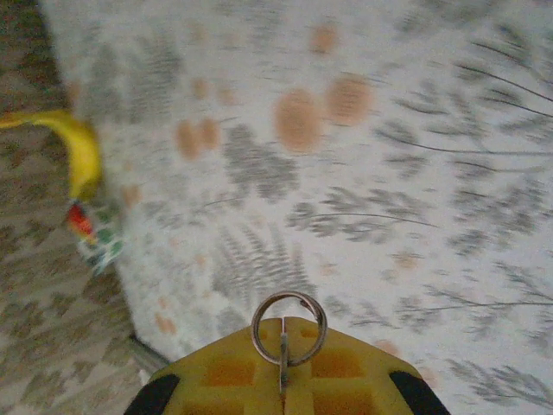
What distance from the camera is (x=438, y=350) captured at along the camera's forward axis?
0.19 m

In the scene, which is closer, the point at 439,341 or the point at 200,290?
the point at 439,341

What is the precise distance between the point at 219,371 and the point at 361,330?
18.1cm

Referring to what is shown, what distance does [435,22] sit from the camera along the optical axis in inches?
5.97

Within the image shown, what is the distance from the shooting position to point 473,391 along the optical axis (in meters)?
0.18

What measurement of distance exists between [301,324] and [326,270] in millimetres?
159

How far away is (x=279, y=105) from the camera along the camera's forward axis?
233 mm

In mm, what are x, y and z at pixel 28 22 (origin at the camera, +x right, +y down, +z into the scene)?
(-452, -332, 602)

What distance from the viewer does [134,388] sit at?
29.43 inches

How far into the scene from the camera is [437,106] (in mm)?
160

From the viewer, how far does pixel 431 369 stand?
0.20 meters

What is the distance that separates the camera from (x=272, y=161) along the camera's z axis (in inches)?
9.93

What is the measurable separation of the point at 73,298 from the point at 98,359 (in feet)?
0.45

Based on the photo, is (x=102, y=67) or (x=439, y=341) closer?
(x=439, y=341)

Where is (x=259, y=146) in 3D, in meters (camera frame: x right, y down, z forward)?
(-0.015, -0.046, 0.258)

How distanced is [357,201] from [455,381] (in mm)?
117

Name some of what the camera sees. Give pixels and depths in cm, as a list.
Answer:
- key (282,359): 6.8 cm
- banana (73,148): 50.7 cm

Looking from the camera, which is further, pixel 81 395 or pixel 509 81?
pixel 81 395
